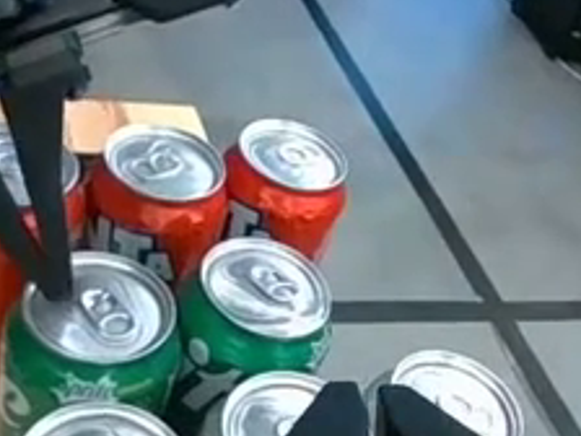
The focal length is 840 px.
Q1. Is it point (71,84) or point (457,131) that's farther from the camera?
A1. point (457,131)

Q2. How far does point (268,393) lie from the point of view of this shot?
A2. 0.29 m

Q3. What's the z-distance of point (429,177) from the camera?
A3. 2.52 m

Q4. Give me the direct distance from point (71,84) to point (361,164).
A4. 2.20 m

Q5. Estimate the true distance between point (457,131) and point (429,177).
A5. 0.35 m

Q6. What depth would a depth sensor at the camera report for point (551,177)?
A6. 2.73 m

